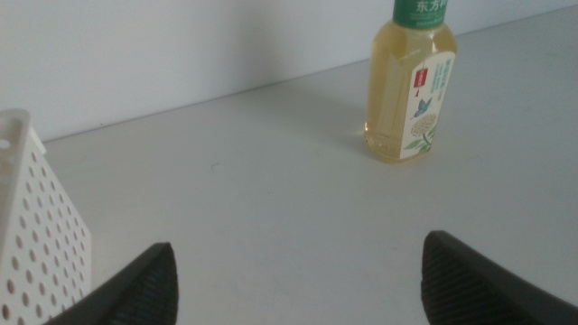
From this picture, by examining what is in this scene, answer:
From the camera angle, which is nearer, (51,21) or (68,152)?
(51,21)

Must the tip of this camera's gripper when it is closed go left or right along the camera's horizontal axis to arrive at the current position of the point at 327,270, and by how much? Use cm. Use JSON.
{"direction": "right", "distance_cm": 2.9}

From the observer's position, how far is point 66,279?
1.007ft

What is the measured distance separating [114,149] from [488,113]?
0.448 m

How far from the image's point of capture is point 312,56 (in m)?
0.551

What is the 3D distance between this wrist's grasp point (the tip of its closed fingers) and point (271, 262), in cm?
25.5

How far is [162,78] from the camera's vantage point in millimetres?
502

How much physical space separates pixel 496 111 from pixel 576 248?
19.2 centimetres

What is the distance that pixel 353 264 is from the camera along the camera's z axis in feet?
1.176

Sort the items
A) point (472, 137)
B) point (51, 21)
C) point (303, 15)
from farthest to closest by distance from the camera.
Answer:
point (303, 15), point (472, 137), point (51, 21)

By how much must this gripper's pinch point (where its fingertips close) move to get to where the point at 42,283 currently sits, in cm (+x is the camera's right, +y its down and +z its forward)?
(-16.2, 4.7, 14.5)

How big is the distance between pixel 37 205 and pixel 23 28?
0.749 ft

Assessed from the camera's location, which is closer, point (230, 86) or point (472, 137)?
point (472, 137)

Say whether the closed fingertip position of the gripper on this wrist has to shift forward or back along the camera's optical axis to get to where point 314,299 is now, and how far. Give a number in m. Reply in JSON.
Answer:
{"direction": "forward", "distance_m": 0.219}

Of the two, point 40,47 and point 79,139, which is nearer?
point 40,47

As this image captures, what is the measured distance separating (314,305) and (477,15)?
1.582 ft

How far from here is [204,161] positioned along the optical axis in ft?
1.527

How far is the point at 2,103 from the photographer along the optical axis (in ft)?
1.493

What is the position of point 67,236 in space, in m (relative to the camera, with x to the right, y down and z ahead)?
(-0.178, 0.060, 0.330)

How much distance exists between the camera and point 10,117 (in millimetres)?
303

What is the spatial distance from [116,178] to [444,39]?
0.362m

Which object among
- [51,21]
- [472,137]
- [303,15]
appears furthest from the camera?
[303,15]

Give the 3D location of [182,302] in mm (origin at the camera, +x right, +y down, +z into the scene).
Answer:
(-89, 119, 346)

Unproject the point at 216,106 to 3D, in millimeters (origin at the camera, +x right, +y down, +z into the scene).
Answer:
(-96, -74, 541)

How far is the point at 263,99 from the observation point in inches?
21.36

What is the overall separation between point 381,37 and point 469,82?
0.241 m

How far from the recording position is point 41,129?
500 mm
